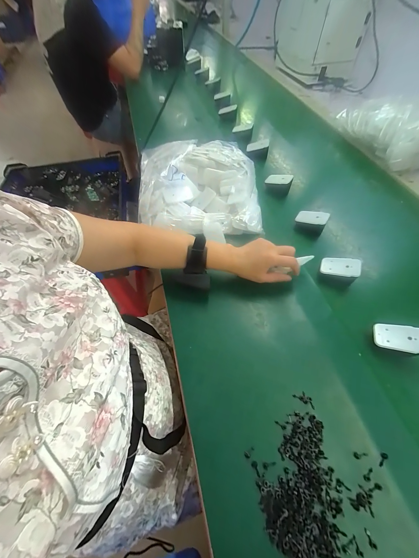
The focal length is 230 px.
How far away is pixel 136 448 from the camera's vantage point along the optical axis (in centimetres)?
31.2

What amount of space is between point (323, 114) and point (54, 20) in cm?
98.1

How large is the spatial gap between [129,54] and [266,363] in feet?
3.869

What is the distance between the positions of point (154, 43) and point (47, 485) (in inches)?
52.94

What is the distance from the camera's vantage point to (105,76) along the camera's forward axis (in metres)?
0.940

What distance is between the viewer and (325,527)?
272 millimetres

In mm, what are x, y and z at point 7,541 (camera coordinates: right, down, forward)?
(-124, 162, 139)

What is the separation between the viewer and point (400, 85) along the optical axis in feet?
2.546

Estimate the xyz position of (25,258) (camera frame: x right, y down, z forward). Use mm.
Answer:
(-166, -18, 204)

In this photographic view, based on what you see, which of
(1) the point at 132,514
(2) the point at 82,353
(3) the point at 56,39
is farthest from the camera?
(3) the point at 56,39

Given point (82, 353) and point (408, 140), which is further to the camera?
point (408, 140)

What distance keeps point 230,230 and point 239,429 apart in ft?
1.247

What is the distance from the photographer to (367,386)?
355mm

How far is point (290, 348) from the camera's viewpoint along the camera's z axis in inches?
15.29

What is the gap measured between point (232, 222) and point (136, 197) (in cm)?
58.1

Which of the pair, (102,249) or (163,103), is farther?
(163,103)

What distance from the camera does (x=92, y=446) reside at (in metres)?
0.188

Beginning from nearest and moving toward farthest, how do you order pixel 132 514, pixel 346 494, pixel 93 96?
pixel 346 494
pixel 132 514
pixel 93 96

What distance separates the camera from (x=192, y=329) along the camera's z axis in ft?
1.404

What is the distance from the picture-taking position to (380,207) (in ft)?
2.147

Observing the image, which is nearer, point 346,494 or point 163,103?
point 346,494

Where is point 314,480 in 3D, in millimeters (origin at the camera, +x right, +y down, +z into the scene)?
(138, 263, 296)

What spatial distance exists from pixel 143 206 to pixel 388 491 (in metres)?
0.618
